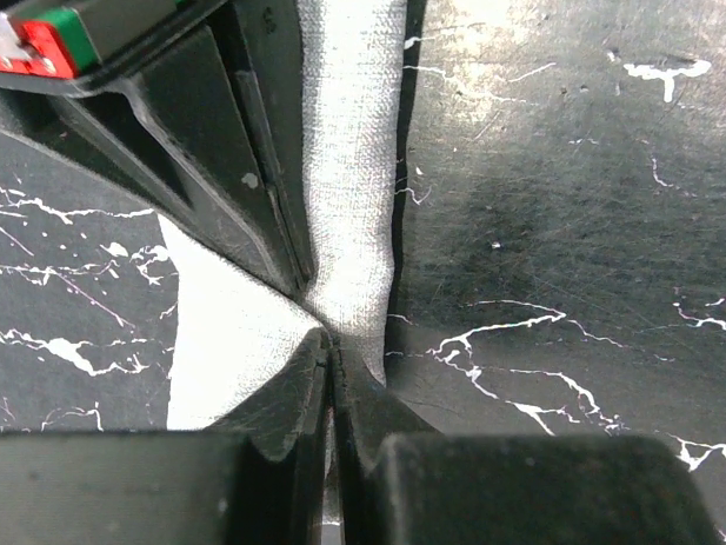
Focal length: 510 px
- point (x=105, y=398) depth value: 227 mm
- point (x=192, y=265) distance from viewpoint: 151 mm
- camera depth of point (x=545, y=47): 123 mm
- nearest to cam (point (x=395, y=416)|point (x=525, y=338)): point (x=395, y=416)
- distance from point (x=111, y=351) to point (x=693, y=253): 213 mm
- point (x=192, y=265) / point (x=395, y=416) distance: 91 mm
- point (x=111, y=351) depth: 214 mm
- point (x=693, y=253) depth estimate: 126 mm
